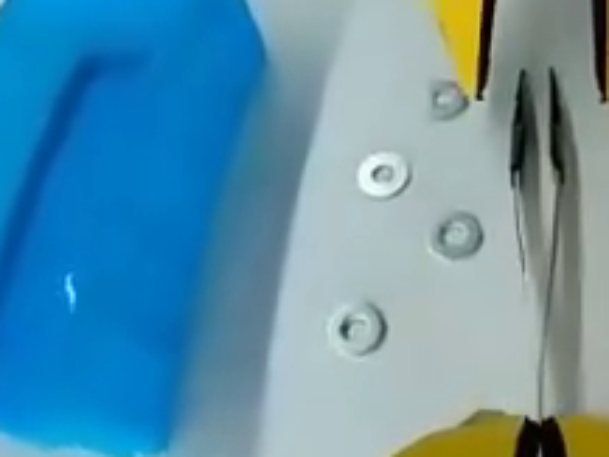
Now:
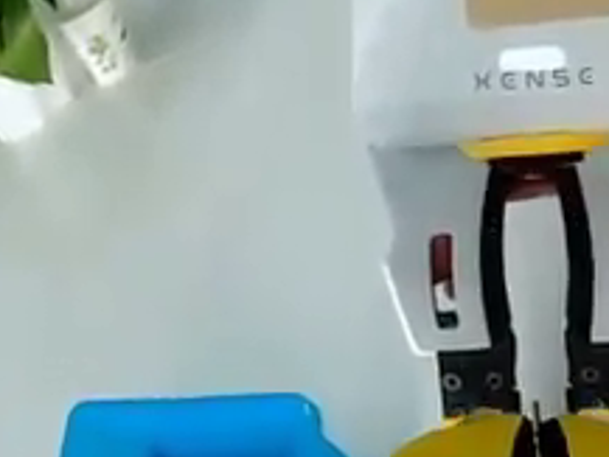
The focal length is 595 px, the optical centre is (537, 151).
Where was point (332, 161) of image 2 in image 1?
out of view
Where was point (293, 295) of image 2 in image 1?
out of view
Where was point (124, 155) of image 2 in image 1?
out of view
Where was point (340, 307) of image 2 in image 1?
out of view
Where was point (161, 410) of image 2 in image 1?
out of view
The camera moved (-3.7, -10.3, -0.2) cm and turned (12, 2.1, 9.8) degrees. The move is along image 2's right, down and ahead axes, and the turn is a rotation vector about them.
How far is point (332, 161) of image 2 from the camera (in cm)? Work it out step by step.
Match in image 1: out of view, so can't triangulate
Depth by eye ~ 34.5 cm
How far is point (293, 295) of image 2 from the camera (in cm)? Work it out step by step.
Match in image 1: out of view, so can't triangulate
Depth by eye ~ 27.5 cm
